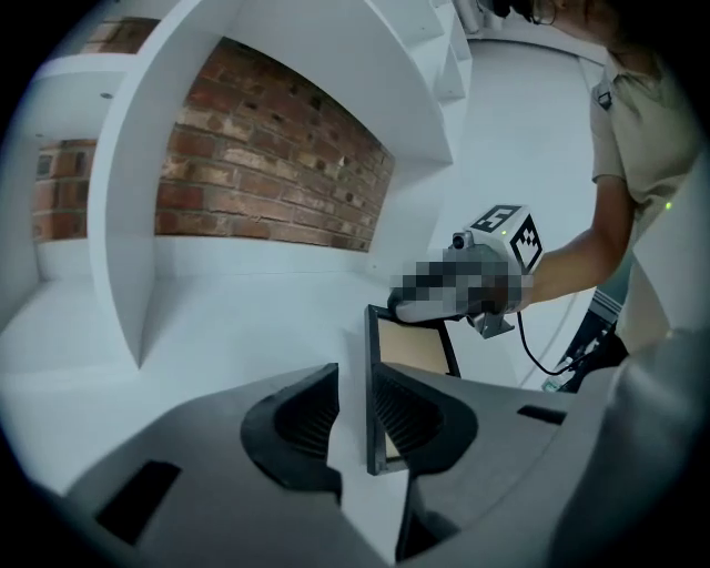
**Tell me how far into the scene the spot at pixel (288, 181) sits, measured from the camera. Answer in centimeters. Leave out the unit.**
41.9

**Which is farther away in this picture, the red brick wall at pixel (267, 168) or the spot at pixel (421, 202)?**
spot at pixel (421, 202)

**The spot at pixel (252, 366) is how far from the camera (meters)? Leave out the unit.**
0.157

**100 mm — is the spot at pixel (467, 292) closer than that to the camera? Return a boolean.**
False

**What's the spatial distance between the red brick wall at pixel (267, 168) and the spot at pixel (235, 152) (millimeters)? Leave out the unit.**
92

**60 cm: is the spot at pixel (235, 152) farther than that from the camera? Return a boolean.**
False

